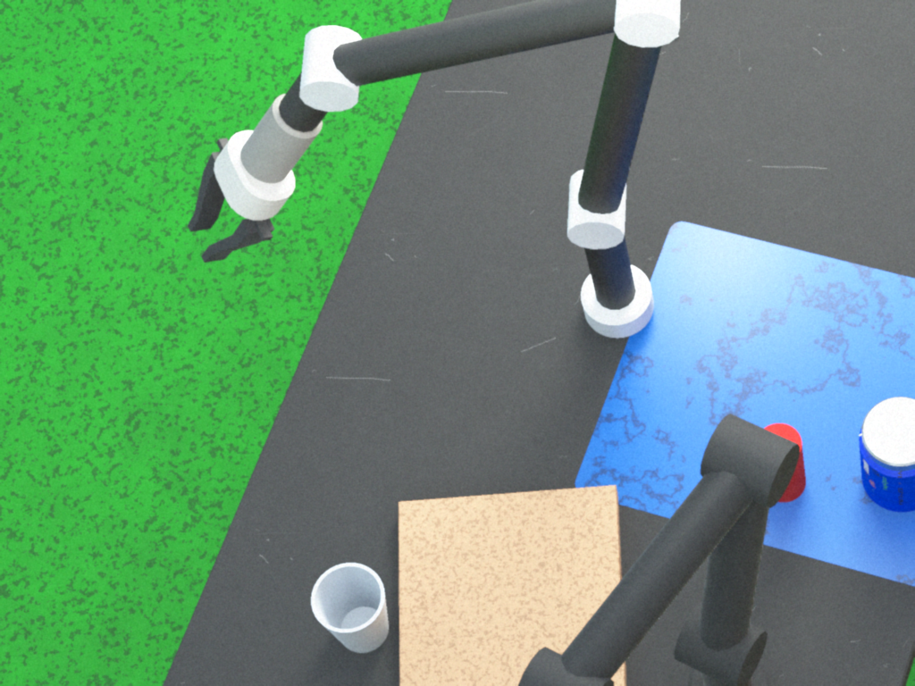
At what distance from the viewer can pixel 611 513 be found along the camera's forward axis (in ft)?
8.804

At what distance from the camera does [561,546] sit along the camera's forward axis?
2.676 metres

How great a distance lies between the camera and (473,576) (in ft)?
8.780

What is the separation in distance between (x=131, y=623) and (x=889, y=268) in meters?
1.295

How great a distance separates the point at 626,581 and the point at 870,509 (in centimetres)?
43.8

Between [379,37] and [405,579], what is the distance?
0.529m

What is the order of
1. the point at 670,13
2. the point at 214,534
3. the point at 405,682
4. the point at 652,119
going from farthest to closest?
the point at 214,534 → the point at 652,119 → the point at 405,682 → the point at 670,13

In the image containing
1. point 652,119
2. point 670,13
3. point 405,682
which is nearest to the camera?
point 670,13

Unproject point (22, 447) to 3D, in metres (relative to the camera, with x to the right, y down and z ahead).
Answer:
(-0.576, 0.138, 3.811)

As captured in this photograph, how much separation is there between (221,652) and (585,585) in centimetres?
35.0

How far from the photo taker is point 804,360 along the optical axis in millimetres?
2746

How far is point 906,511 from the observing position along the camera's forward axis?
2653 millimetres

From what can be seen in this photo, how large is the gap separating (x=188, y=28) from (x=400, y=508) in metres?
1.520

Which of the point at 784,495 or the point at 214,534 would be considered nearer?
the point at 784,495

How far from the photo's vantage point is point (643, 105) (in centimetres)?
243.9

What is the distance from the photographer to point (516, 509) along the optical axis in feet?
8.859

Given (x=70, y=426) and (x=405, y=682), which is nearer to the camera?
(x=405, y=682)

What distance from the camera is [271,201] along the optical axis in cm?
261.9

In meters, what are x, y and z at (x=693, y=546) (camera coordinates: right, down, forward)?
(0.189, 0.163, 2.299)

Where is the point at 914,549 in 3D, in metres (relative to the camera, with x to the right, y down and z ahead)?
(0.420, 0.190, 2.643)

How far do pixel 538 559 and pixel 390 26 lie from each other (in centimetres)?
150.5

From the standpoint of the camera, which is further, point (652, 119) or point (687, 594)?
point (652, 119)

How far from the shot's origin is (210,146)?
3978 mm
